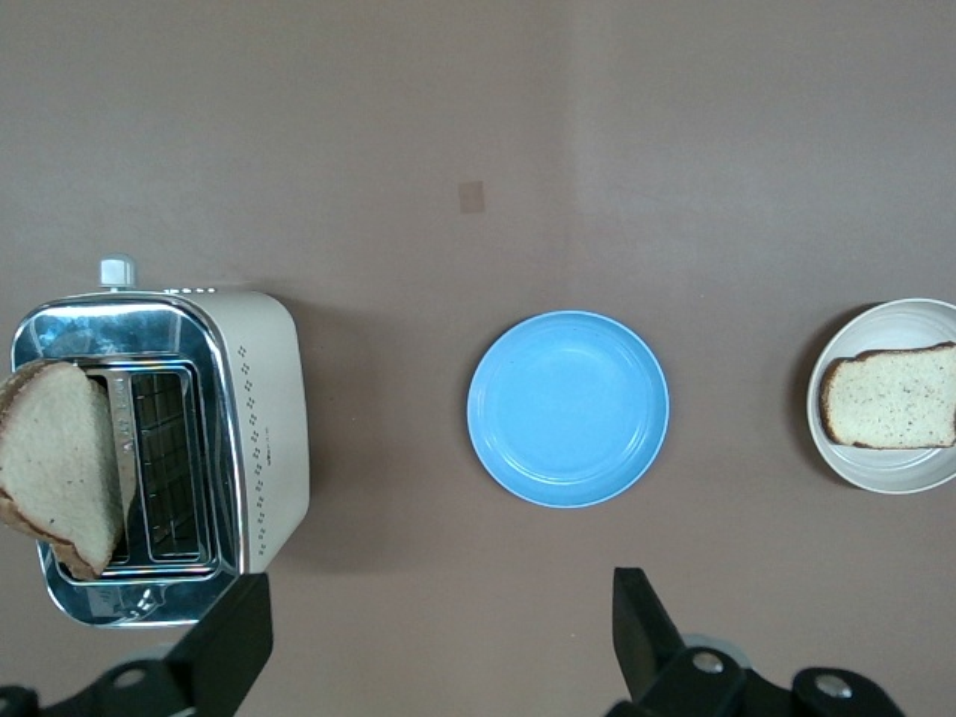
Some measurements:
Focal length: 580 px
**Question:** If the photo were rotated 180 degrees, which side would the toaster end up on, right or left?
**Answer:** right

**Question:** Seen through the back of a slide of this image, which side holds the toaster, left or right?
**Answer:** right

